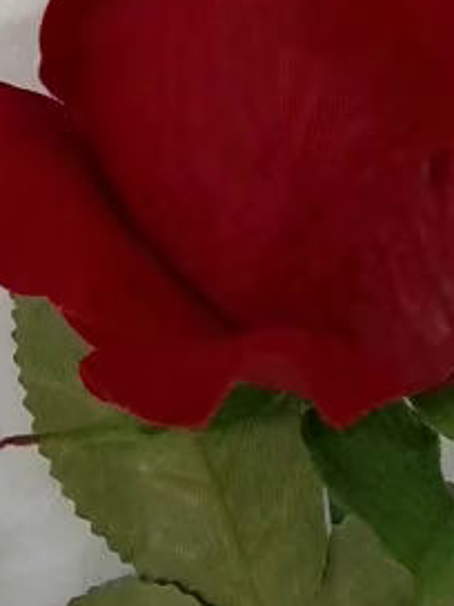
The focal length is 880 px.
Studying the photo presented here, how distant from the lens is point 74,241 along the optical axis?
8.1 cm

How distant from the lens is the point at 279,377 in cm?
8.1

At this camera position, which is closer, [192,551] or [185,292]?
[185,292]

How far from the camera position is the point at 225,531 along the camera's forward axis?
12.9 cm

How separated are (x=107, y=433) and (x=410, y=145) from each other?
0.235 ft

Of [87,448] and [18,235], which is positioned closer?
[18,235]

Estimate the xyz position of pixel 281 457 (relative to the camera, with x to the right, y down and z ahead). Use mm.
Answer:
(8, 21, 127)

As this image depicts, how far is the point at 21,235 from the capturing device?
0.265 feet

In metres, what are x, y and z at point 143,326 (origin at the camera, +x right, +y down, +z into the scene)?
(-0.008, 0.002, 0.081)

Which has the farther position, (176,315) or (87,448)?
(87,448)

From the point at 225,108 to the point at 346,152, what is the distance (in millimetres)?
11

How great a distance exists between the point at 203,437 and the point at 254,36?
2.80 inches

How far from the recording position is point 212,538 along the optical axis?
0.130m

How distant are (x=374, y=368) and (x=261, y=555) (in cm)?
5.3

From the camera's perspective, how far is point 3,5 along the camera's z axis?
0.392 feet

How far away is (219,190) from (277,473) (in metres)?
0.061

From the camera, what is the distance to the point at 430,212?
0.253 ft

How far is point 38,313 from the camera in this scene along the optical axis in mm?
126

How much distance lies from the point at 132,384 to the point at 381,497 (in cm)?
3.4

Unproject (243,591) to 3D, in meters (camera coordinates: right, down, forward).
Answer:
(0.002, 0.040, 0.129)

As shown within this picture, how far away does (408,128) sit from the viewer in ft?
0.240
